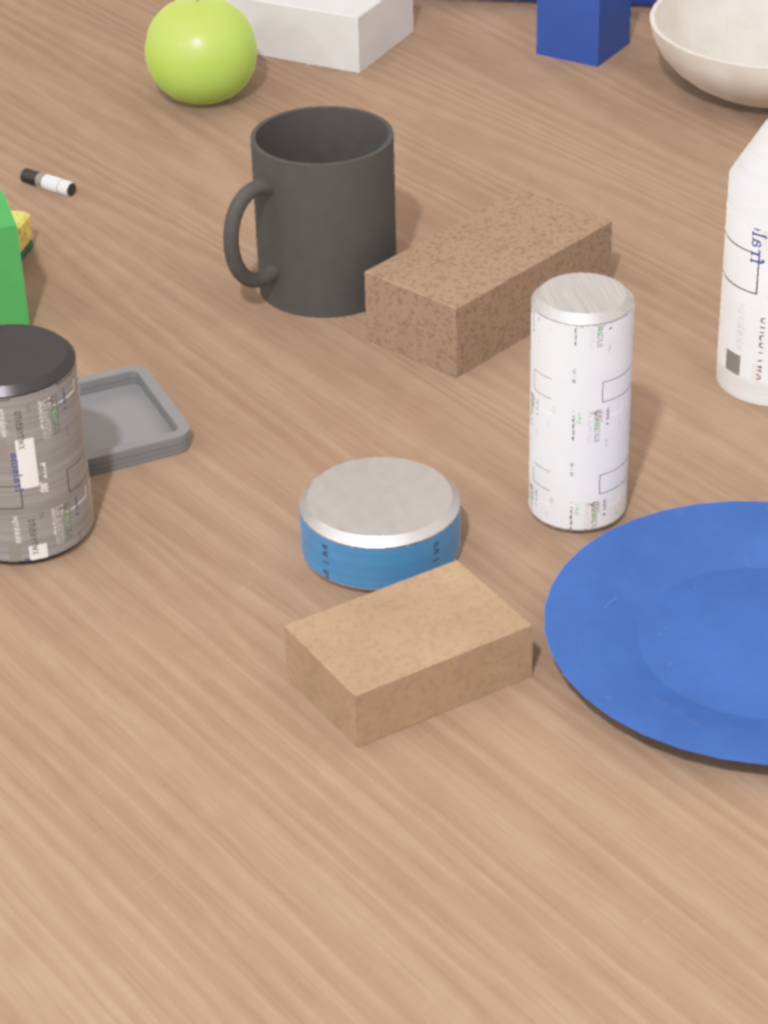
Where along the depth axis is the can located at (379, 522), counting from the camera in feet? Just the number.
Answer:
3.9
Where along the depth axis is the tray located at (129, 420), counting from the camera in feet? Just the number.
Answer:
4.4
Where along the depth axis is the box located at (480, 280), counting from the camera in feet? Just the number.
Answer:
4.5
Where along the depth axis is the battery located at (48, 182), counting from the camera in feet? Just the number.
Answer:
5.3
